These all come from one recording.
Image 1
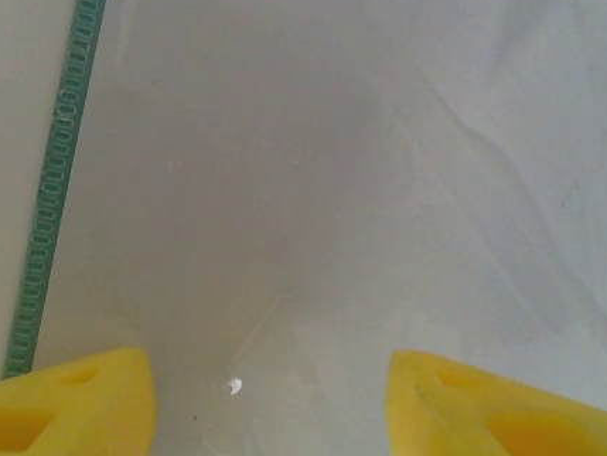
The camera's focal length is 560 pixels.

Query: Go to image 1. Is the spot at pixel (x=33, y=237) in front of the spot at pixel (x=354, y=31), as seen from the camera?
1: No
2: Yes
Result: 2: Yes
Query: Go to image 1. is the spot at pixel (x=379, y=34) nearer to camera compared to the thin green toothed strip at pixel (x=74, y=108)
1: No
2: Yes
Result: 1: No
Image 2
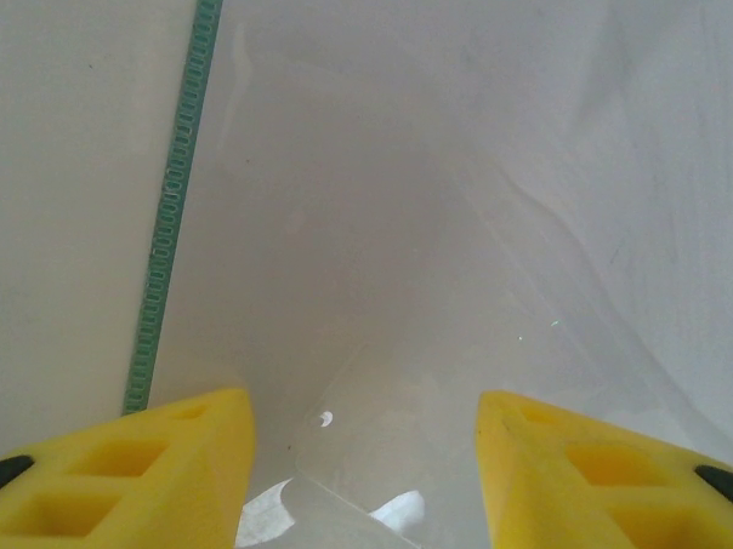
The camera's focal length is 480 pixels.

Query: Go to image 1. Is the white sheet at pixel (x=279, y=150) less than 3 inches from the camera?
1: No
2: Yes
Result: 1: No
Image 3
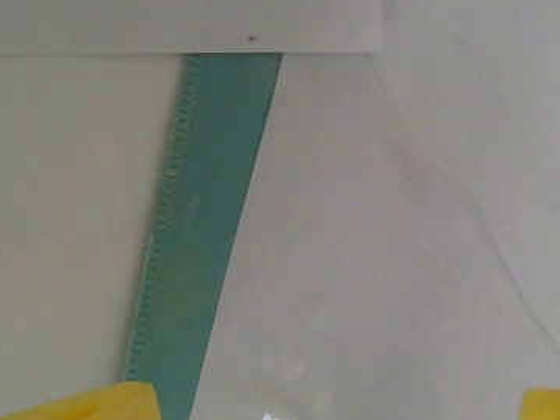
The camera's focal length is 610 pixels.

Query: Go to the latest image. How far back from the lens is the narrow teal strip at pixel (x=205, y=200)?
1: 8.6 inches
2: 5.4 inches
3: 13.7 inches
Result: 2: 5.4 inches
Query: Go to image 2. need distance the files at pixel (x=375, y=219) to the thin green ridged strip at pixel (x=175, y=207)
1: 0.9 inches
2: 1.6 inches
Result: 2: 1.6 inches
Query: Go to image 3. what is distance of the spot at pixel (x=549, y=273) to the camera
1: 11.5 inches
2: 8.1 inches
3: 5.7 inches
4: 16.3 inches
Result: 2: 8.1 inches
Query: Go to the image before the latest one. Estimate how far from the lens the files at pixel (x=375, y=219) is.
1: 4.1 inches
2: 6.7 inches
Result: 1: 4.1 inches
